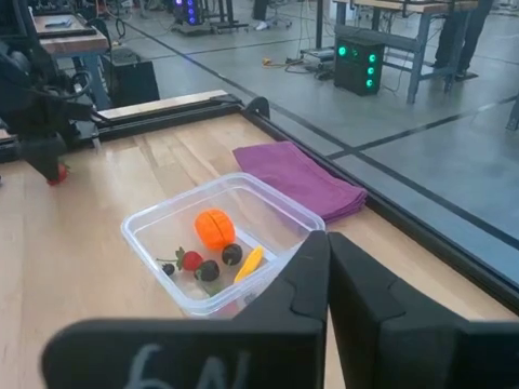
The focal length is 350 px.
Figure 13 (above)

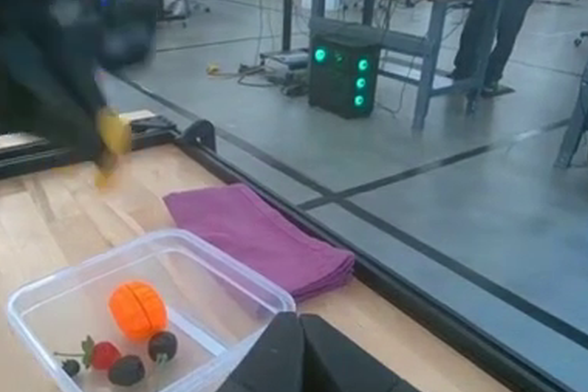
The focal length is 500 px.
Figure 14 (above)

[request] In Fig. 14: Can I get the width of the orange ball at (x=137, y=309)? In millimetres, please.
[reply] 40
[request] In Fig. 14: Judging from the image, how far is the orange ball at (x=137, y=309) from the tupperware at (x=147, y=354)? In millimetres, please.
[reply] 39
